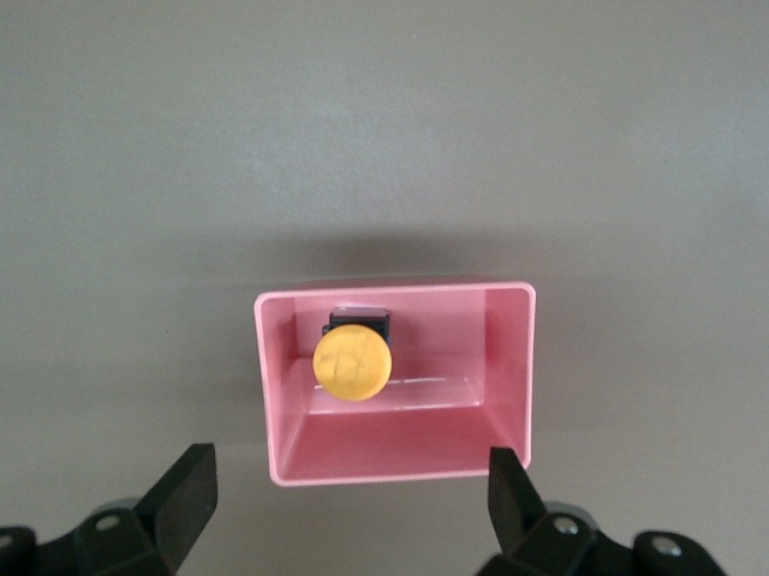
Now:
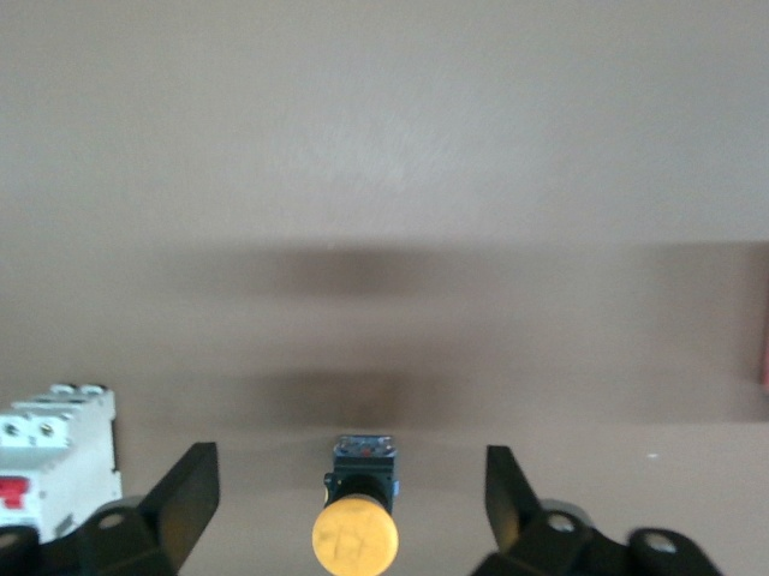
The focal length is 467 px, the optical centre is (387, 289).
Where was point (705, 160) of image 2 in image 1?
[208, 217]
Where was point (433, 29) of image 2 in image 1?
out of view
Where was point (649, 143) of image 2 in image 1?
[154, 204]
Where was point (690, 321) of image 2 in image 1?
[221, 357]
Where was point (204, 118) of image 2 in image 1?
out of view
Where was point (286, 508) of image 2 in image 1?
out of view
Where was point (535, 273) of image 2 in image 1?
[70, 319]
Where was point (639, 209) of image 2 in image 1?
[155, 261]
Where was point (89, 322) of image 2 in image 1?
out of view
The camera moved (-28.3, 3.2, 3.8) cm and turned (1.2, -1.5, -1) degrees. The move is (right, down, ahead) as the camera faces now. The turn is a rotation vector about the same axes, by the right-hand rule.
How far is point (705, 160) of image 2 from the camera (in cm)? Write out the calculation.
In image 1: (208, 217)
Lens distortion: small
Corrected for the turn = (208, 217) rotated by (-1.2, 1.5, 1) degrees = (224, 225)
Shift in x = 224 - 705 = -481 px
Pixels from centre = 224 - 387 = -163 px
Depth = (focal length * move right - pixels from centre * move ahead) / shift = (467 * (-28.3) - (-163) * 3.8) / (-481) = (-13216.1 - (-619.4)) / (-481) = -12596.7 / (-481) = 26.2 cm
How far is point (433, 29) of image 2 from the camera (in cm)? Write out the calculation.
In image 1: out of view, so can't triangulate
Depth by eye ~ 24.5 cm
